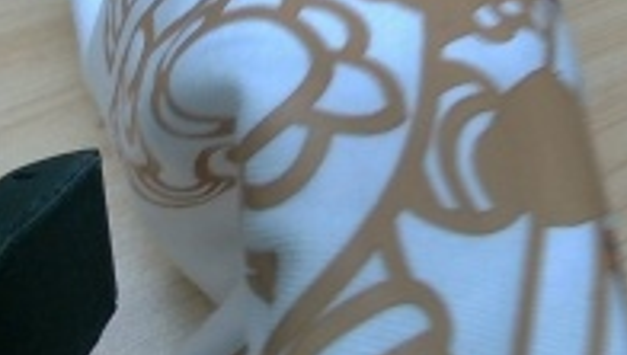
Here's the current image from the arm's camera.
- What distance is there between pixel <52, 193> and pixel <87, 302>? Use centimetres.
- 1.7 cm
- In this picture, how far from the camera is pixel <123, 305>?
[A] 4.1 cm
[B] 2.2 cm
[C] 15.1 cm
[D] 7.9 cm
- [C]
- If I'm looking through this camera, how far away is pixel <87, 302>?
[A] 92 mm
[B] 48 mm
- [A]
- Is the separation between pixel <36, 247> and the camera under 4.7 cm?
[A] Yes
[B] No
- [B]
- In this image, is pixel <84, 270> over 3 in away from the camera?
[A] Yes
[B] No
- [A]
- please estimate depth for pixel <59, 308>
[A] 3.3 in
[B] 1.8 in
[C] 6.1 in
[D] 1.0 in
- [A]
